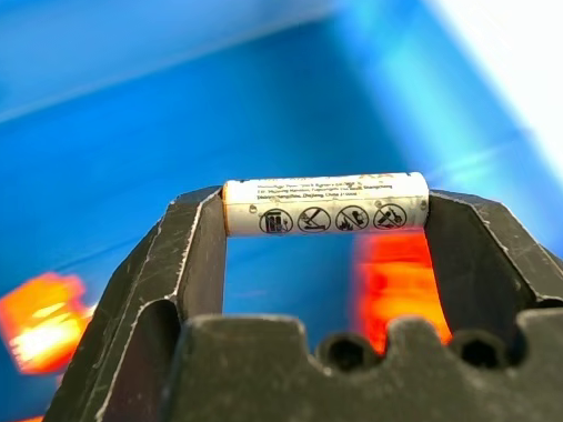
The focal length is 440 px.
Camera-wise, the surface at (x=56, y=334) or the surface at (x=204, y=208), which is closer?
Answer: It looks like the surface at (x=204, y=208) is nearer.
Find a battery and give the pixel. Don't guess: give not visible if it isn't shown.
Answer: (x=324, y=206)
